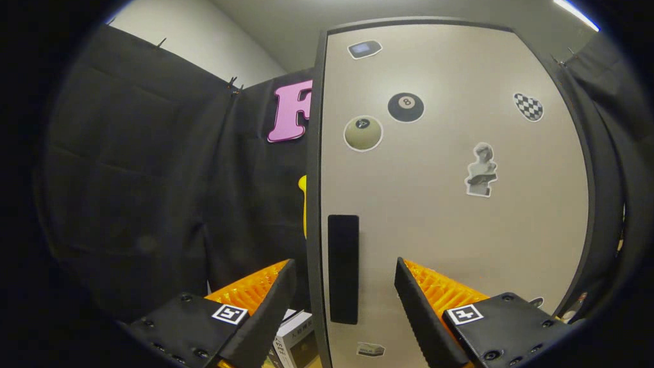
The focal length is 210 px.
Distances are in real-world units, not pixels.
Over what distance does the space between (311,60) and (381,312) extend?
2.780 metres

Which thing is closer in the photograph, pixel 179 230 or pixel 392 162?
pixel 392 162

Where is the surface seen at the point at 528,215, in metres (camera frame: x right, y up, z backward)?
(0.203, -0.039, -0.138)

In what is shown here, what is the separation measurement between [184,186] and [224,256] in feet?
1.305

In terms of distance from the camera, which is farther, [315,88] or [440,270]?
[315,88]

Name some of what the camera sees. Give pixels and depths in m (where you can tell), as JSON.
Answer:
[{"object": "black ball sticker", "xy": [406, 107], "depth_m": 0.205}, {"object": "shoe cabinet door", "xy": [449, 229], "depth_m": 0.171}, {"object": "bust sticker", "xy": [480, 171], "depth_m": 0.167}, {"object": "small box", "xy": [295, 342]}]

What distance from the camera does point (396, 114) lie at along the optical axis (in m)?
0.208

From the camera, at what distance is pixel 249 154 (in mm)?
868

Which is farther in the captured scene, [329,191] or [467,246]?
[329,191]

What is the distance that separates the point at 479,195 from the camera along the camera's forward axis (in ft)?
0.539

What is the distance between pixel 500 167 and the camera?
15.8 cm

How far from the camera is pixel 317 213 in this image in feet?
0.727

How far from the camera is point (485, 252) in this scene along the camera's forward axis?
0.502ft

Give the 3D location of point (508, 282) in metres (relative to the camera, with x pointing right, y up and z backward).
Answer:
(0.186, -0.124, -0.133)

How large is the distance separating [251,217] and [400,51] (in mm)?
776

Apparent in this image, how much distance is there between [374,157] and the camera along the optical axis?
21.1 centimetres

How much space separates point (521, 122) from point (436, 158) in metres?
0.125

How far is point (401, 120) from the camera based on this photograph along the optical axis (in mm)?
206
